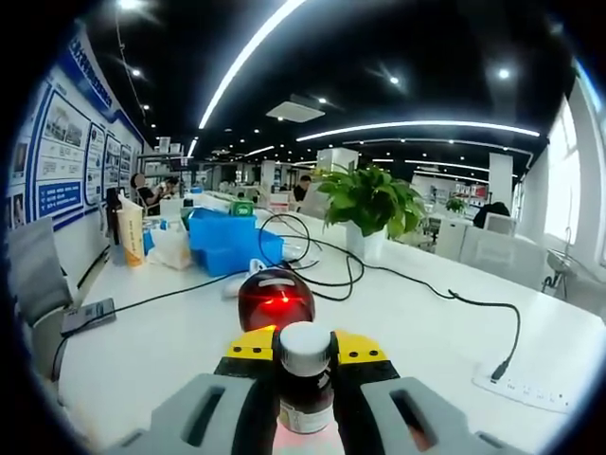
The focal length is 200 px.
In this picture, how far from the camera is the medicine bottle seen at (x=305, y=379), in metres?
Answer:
0.086
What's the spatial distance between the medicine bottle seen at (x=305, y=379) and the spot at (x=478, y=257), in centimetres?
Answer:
251.5
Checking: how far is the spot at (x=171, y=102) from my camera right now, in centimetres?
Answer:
289.1
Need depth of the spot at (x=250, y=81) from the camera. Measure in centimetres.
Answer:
264.7
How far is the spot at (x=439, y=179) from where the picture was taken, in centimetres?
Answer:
455.8
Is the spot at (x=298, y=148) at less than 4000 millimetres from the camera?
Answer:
Nope.
